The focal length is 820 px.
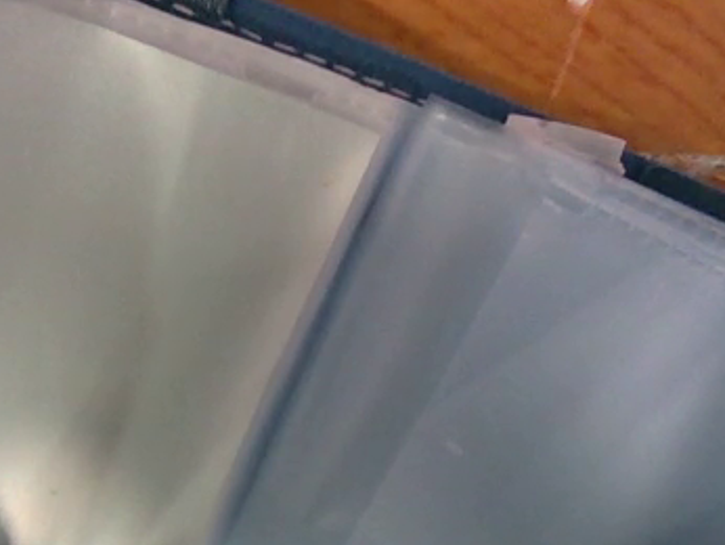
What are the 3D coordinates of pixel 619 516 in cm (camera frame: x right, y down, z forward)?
(2.8, 2.7, 8.9)

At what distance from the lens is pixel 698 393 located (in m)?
0.086

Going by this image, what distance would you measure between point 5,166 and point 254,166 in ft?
0.076

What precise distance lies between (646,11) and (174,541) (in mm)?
73

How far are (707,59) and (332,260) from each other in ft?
0.138

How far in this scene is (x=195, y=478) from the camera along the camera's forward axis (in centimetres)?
8.5

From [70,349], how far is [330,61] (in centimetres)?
3.8

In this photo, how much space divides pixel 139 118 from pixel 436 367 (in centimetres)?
3.8

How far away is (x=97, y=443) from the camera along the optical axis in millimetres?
83

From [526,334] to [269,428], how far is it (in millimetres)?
28

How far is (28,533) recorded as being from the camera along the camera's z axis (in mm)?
85

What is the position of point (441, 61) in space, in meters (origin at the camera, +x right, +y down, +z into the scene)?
(0.007, -0.020, 0.082)

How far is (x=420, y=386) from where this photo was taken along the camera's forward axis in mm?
84

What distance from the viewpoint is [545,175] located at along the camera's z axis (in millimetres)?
80

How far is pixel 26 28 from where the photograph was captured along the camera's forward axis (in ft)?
0.236

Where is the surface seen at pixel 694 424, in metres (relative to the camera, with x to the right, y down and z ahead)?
(0.034, 0.016, 0.087)

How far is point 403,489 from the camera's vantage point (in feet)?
0.285

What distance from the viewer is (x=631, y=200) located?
81 mm
